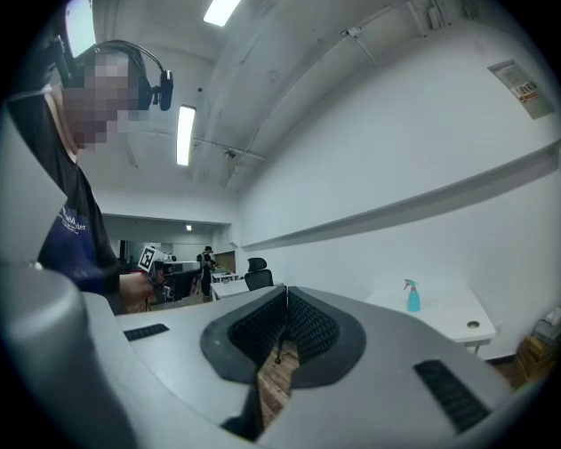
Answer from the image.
Which is the more faraway one, the spot at pixel [327, 137] or the spot at pixel [345, 166]?
[A] the spot at pixel [345, 166]
[B] the spot at pixel [327, 137]
[B]
Depth reading at the spot at pixel [193, 278]?
[A] 311 mm
[B] 852 mm
[C] 188 mm
[D] 515 mm
[A]
Along the viewing direction, how far away is the spot at pixel [352, 141]?
[A] 1042 mm
[B] 698 mm
[A]
